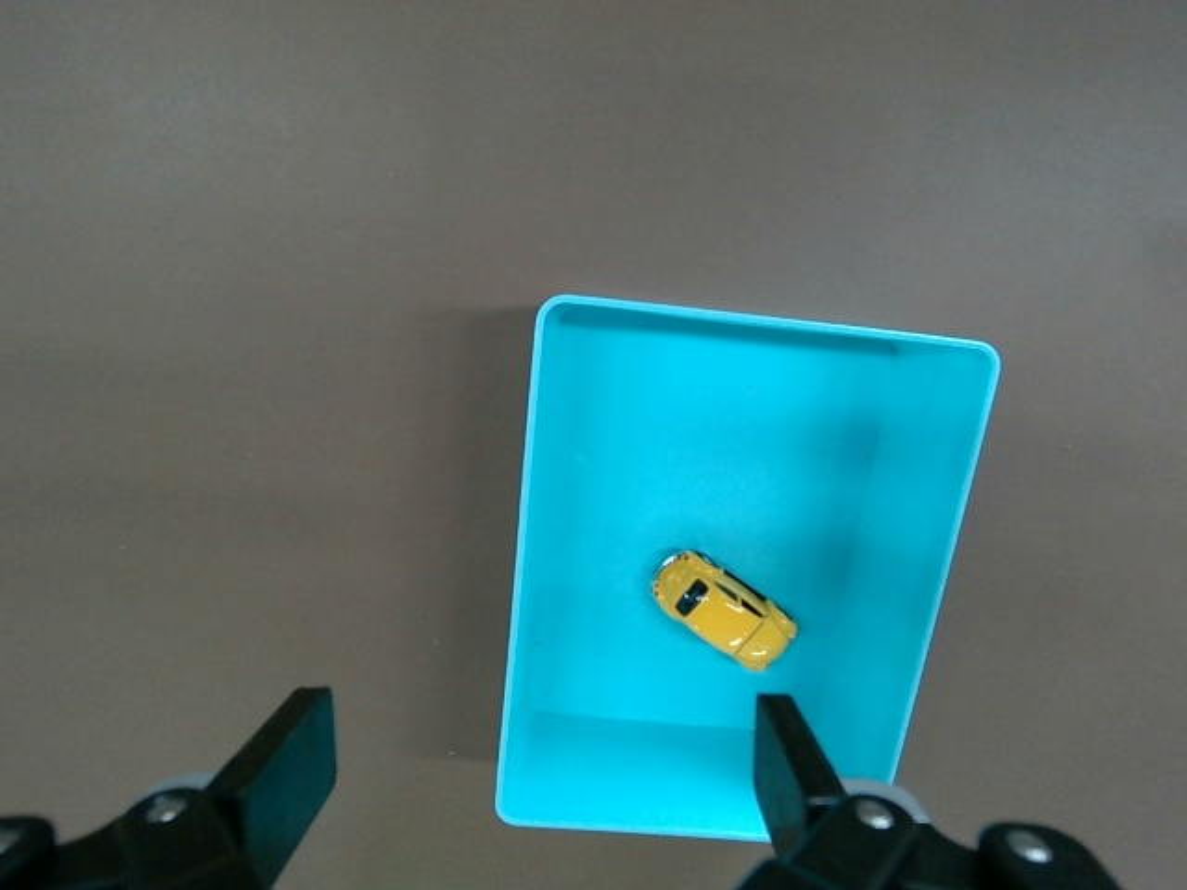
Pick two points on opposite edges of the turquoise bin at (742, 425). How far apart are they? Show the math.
Real span ≈ 33.0 cm
Opposite edges: (718, 836), (770, 318)
Apparent span = √((770 - 718)² + (836 - 318)²) = 521 px
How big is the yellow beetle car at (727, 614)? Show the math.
Real span ≈ 10.2 cm
Opposite edges: (661, 569), (782, 652)
Apparent span = √((782 - 661)² + (652 - 569)²) = 147 px
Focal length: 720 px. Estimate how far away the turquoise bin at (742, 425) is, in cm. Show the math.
Distance from the camera = focal length × real span / apparent span = 720 × 33.0 / 521 = 45.6 cm
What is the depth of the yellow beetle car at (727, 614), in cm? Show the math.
Distance from the camera = focal length × real span / apparent span = 720 × 10.2 / 147 = 50.0 cm
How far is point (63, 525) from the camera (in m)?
0.487
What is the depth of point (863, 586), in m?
0.493
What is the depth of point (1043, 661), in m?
0.533
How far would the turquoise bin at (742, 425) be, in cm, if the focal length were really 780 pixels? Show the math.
Distance from the camera = focal length × real span / apparent span = 780 × 33.0 / 521 = 49.4 cm
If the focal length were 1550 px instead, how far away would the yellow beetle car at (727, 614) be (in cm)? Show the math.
Distance from the camera = focal length × real span / apparent span = 1550 × 10.2 / 147 = 107.6 cm
